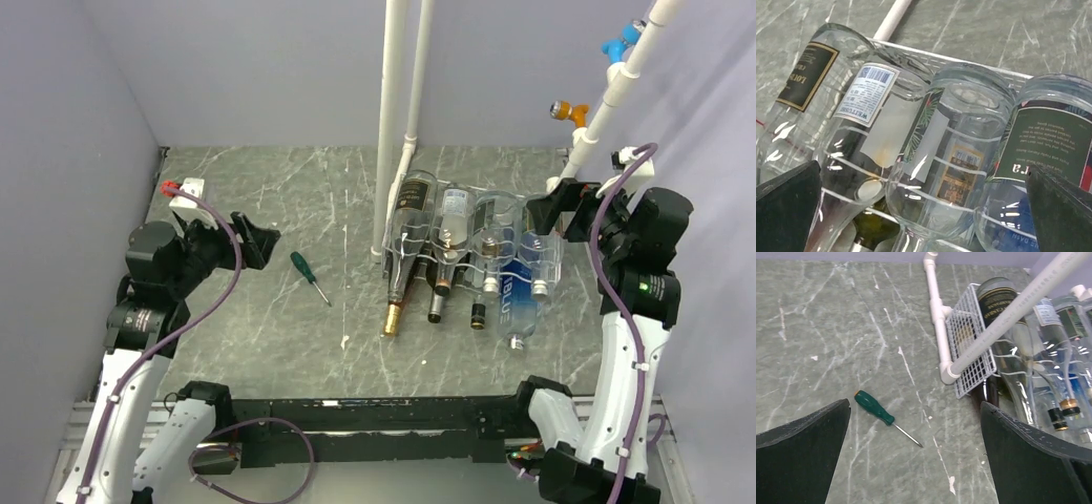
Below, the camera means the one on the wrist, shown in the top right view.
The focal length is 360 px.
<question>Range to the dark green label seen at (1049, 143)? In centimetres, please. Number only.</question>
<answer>27.9</answer>
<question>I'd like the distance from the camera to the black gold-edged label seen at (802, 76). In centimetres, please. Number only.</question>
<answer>39.1</answer>
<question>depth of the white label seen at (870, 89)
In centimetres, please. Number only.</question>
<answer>35.9</answer>
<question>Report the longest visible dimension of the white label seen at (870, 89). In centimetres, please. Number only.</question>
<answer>6.6</answer>
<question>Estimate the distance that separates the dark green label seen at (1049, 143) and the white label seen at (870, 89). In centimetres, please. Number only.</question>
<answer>18.2</answer>
